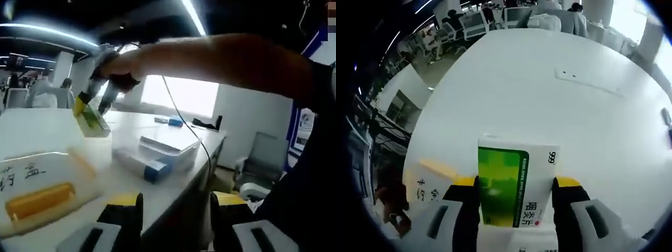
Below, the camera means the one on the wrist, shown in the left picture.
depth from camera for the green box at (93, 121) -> ~0.266 metres
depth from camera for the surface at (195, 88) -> ~2.512 metres
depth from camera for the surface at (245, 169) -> ~1.157 metres
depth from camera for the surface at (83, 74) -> ~4.067 metres
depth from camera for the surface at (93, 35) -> ~3.008 metres
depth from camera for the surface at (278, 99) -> ~1.726 metres
